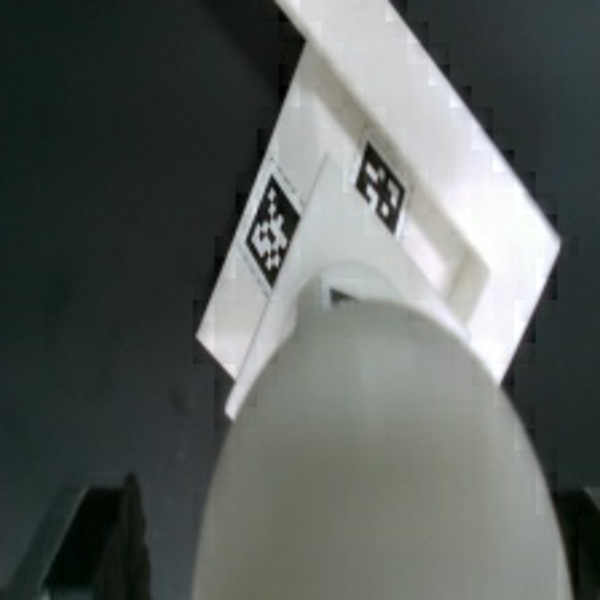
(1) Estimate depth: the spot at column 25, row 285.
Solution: 19.0 centimetres
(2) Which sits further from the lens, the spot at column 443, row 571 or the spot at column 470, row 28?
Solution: The spot at column 470, row 28
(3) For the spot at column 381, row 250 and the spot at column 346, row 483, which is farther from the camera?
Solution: The spot at column 381, row 250
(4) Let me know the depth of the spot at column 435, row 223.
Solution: 18.1 centimetres
